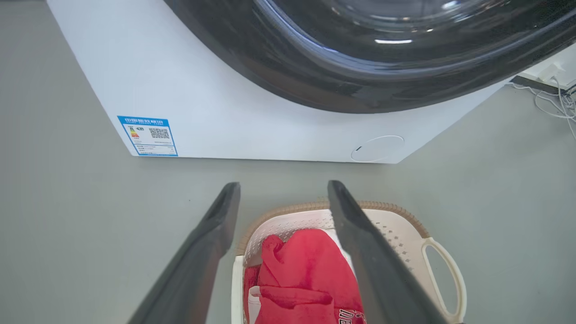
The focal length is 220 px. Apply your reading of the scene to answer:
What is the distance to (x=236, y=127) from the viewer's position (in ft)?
1.16

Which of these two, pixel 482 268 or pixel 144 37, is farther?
pixel 482 268

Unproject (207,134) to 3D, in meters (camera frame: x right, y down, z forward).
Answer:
(-0.130, -0.037, 0.359)

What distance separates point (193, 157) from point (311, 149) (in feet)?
0.76

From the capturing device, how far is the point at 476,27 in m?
0.22

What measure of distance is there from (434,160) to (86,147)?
2.737ft

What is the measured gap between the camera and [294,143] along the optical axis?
412 mm

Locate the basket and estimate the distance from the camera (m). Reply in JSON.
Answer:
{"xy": [400, 234], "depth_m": 0.341}

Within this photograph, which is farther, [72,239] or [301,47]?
[72,239]

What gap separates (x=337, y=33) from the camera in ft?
0.72

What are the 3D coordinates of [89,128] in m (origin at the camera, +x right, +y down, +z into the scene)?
(-0.400, -0.056, 0.429)

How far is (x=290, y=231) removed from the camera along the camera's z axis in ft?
1.08

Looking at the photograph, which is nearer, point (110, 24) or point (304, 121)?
point (110, 24)

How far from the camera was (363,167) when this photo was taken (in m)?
0.54

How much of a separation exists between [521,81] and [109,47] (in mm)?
1457

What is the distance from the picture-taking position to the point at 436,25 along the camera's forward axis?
0.23 meters

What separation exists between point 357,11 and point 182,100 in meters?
0.23

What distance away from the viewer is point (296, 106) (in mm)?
321
